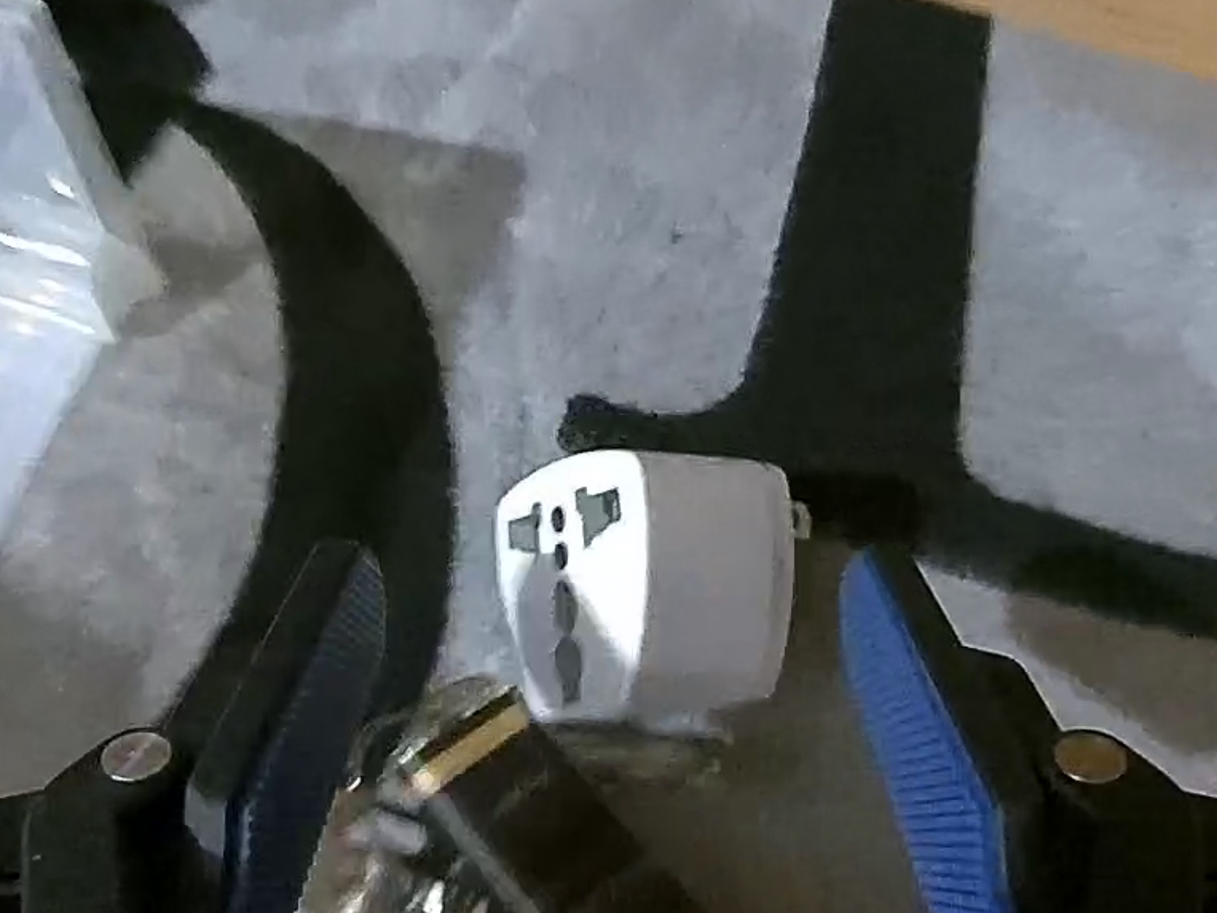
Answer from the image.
What's the minimum gripper opening that fits around the white plug adapter near (649, 578)?
Roughly 0.044 meters
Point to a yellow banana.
I can't find the yellow banana in this picture.
